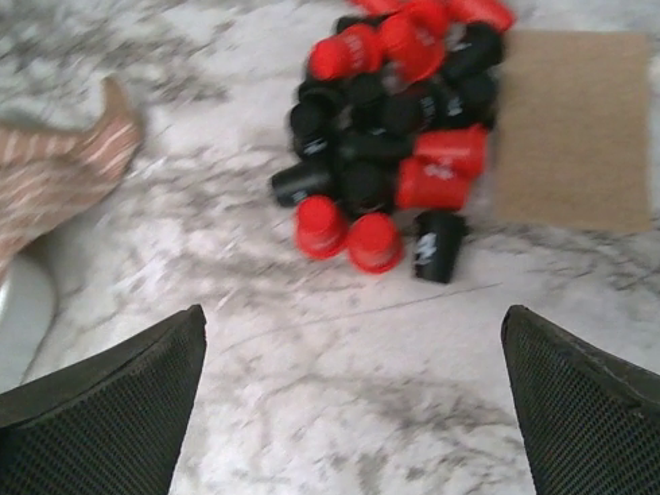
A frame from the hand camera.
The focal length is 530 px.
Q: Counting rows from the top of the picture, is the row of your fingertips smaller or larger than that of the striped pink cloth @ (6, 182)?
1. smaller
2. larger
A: 2
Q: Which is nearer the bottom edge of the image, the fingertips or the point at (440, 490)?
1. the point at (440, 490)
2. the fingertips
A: 1
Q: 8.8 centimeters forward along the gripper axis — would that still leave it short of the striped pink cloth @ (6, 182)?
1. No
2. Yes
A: 2
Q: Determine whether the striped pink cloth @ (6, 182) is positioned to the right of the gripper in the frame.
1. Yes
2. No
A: 2
